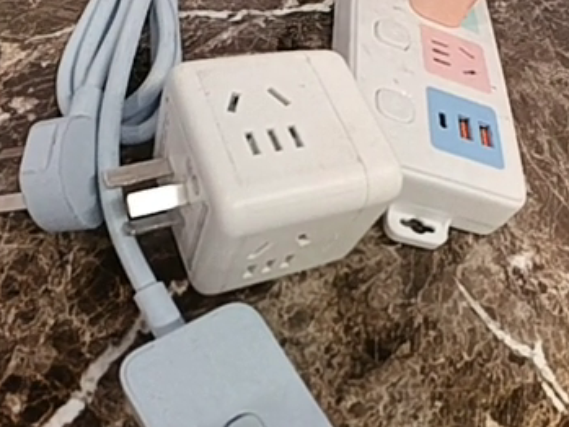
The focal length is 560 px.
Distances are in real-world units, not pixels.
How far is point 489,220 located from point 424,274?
0.04 metres

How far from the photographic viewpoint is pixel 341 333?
18.8 centimetres

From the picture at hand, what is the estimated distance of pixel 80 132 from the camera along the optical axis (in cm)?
16.3

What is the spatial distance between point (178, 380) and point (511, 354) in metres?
0.13

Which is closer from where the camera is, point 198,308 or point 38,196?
point 38,196

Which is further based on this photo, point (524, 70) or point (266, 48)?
point (524, 70)

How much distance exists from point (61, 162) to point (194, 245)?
46mm

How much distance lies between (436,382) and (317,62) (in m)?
0.12

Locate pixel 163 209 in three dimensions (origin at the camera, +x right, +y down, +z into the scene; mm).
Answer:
(-35, -1, 160)

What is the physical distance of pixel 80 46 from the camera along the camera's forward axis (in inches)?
7.80

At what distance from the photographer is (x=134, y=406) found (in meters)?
0.13

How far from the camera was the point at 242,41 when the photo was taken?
24.6 centimetres

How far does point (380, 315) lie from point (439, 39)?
12.8cm

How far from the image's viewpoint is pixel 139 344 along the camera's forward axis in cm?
16.8

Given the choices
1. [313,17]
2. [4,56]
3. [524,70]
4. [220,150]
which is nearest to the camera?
[220,150]

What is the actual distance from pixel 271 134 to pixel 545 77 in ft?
0.77

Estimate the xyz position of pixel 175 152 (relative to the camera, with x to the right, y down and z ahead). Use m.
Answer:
(-0.031, -0.018, 0.159)

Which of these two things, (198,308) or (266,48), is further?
(266,48)

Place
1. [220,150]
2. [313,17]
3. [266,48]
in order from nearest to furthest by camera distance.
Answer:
[220,150], [266,48], [313,17]

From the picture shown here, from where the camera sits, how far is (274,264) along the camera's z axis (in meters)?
0.17

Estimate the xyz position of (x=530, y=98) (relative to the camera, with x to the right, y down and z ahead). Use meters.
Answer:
(0.137, -0.067, 0.290)

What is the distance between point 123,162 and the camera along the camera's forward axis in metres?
0.19

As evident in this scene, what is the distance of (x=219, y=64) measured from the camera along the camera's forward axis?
0.514 ft
